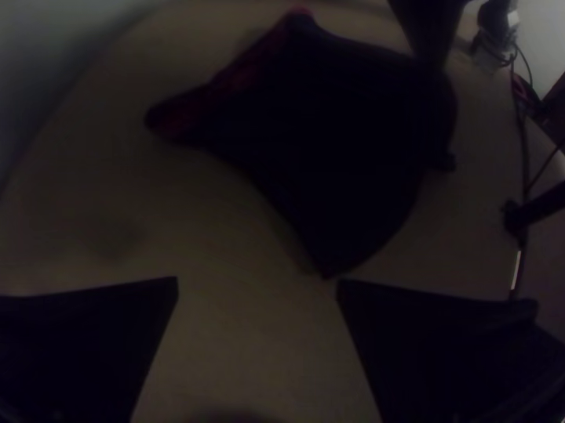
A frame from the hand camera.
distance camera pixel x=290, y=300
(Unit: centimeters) 24.3 cm
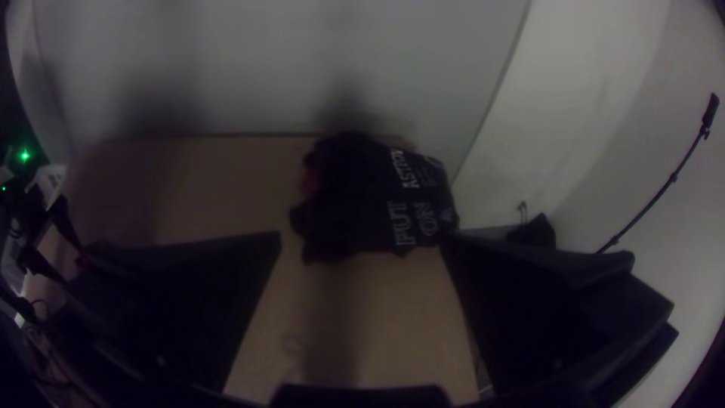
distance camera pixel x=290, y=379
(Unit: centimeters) 29.6 cm
